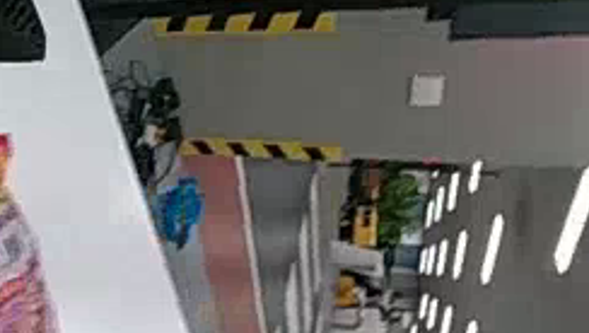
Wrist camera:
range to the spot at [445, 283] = 455.8 inches
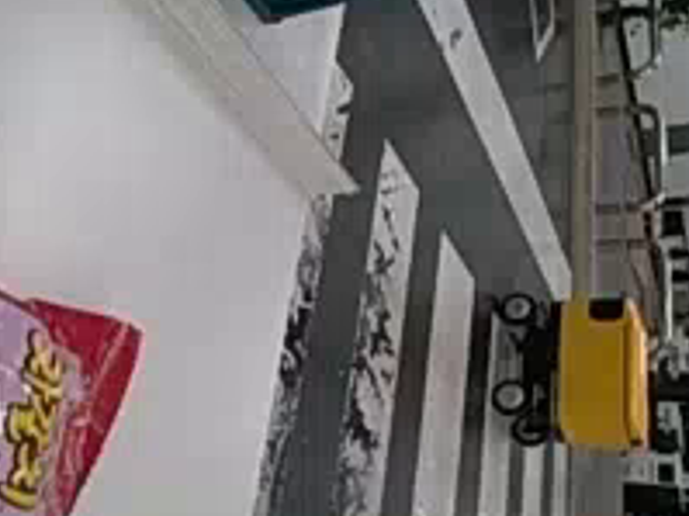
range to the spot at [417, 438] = 121.9 inches
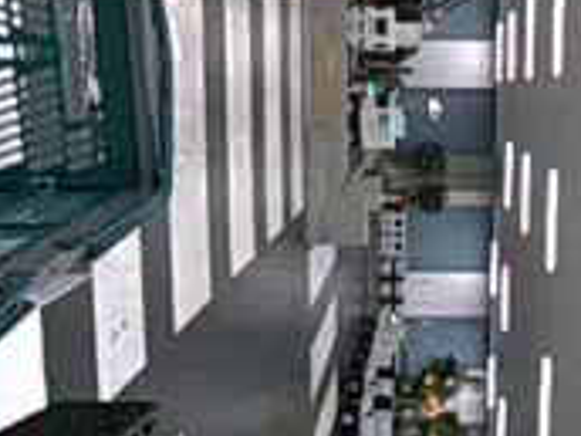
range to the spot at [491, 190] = 495.1 inches
